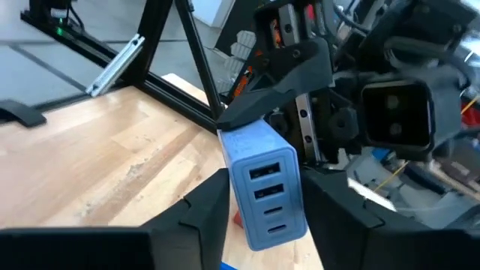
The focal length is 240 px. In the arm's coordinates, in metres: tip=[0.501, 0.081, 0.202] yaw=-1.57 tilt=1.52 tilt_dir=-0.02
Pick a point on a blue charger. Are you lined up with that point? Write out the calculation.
Blue charger: at (259, 153)
Going straight down, the gripper lands at: (264, 177)
Error right in the image ≈ -0.010 m
Error up in the image ≈ -0.009 m, after correcting for the viewing angle (in raw pixels, the point is above the landing spot)
Image right, in the arm's axes = (cos(yaw), sin(yaw)) = (cos(-1.57), sin(-1.57)) = (0.001, -1.000)
Image up, in the arm's axes = (-sin(yaw), cos(yaw)) = (1.000, 0.001)
Move = error right · image right + error up · image up = -0.010 · (0.001, -1.000) + (-0.009) · (1.000, 0.001) = (-0.009, 0.010) m
New position = tip + move = (0.501, 0.081) + (-0.009, 0.010) = (0.492, 0.091) m
Distance to move = √((-0.009)² + 0.010²) = 0.013 m
Lined up (within 0.02 m)? 0.013 < 0.02, so yes
